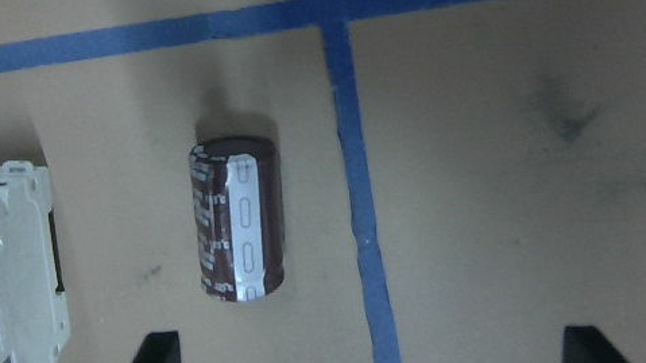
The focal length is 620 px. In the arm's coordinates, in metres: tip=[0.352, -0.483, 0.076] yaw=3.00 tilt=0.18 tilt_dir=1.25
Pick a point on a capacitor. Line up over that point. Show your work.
Capacitor: pixel (235, 170)
Going straight down, the gripper lands at: (356, 212)
Gap right in the picture ≈ -0.040 m
Gap up in the picture ≈ 0.029 m
Picture right, in the arm's axes = (cos(yaw), sin(yaw)) = (cos(3.00), sin(3.00)) = (-0.990, 0.141)
Picture up, in the arm's axes = (-sin(yaw), cos(yaw)) = (-0.141, -0.990)
Move = gap right × picture right + gap up × picture up = -0.040 × (-0.990, 0.141) + 0.029 × (-0.141, -0.990) = (0.036, -0.034) m
Target = tip + move = (0.352, -0.483) + (0.036, -0.034) = (0.388, -0.517) m
Distance to move = √(0.036² + (-0.034)²) = 0.050 m
Lined up before moving (within 0.02 m)? 0.050 ≥ 0.02, so no
